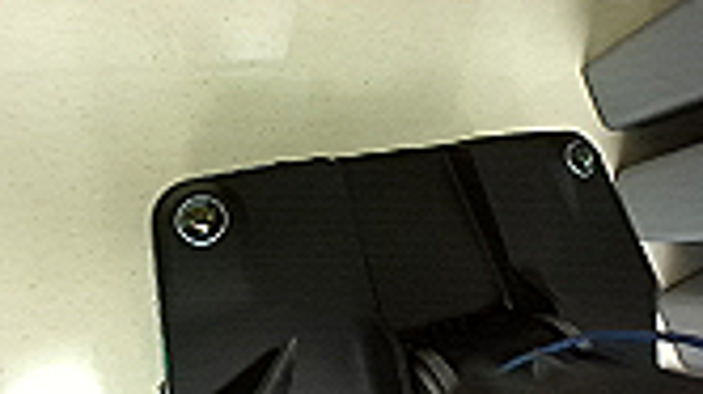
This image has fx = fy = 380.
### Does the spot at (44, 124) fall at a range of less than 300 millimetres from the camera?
no

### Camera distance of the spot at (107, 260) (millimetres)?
660 millimetres

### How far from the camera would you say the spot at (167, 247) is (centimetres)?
42.0 centimetres

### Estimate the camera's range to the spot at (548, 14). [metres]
1.055 metres

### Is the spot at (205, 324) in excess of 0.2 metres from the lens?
yes

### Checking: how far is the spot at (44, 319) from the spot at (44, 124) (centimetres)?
33.7 centimetres

